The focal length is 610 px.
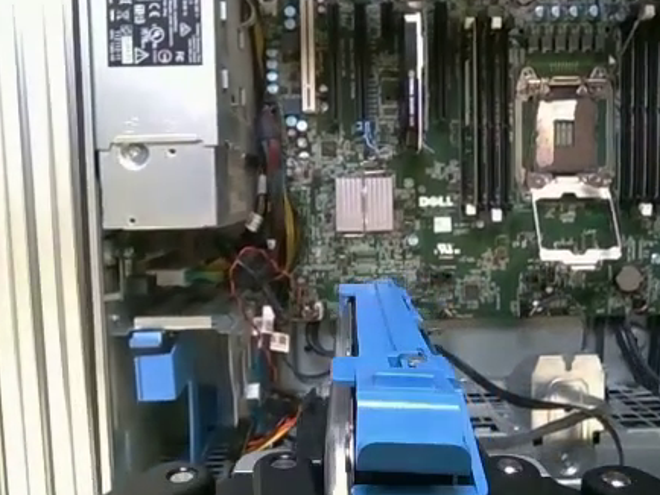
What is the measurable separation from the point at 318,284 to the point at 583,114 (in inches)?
9.72

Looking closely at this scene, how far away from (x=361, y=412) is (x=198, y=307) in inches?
10.63

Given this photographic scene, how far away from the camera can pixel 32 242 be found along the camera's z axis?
0.51 meters

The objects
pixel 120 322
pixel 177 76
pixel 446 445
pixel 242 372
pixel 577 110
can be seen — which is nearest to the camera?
pixel 446 445

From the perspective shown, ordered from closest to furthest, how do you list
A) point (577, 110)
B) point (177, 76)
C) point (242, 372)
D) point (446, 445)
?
1. point (446, 445)
2. point (177, 76)
3. point (242, 372)
4. point (577, 110)

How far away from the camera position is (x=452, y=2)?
1.519ft

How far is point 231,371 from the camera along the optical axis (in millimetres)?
349

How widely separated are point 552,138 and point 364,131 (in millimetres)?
148

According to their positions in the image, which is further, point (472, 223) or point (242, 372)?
point (472, 223)

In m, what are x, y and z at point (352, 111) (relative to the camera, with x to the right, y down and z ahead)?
(0.017, -0.106, 0.471)

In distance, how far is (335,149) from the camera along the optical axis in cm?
47.2

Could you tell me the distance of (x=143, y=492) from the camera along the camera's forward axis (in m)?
0.10

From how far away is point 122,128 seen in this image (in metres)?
0.33

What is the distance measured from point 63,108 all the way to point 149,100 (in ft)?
0.71

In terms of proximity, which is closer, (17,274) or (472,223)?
(472,223)

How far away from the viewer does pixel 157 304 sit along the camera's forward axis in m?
0.36

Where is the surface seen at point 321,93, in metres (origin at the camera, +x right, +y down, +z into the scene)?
(-0.006, -0.120, 0.468)

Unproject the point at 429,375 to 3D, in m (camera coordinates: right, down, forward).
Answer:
(0.019, 0.025, 0.116)

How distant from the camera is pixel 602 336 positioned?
499 millimetres

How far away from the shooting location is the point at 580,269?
479 mm

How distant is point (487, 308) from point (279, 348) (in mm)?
171

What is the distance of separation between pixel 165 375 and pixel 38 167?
0.844ft
